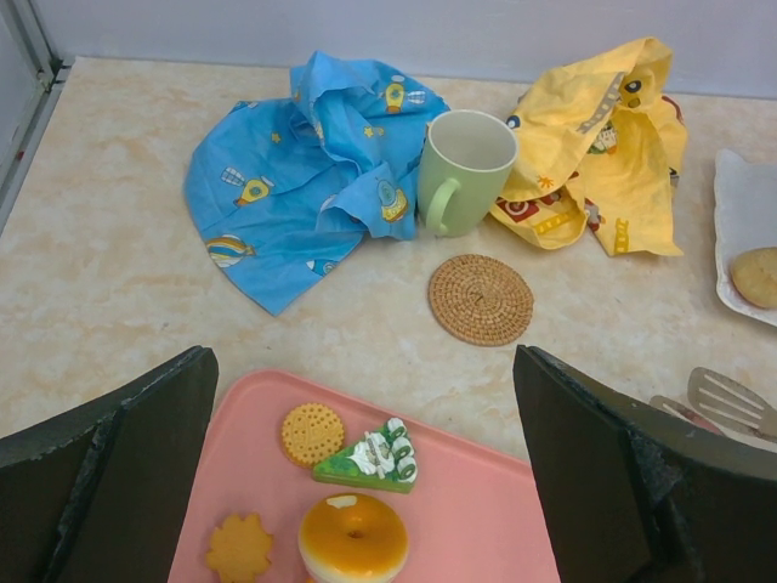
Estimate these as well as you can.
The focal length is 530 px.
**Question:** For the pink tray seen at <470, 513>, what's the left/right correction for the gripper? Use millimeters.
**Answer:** 78 millimeters to the right

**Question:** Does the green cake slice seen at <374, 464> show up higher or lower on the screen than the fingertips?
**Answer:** Lower

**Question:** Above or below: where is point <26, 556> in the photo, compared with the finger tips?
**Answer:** Below

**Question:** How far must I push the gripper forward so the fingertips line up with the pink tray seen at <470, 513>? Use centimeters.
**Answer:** ~4.1 centimeters

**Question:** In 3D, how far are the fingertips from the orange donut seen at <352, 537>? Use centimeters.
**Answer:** ~22.0 centimeters

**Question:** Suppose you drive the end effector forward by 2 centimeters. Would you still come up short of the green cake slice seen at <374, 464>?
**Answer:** Yes

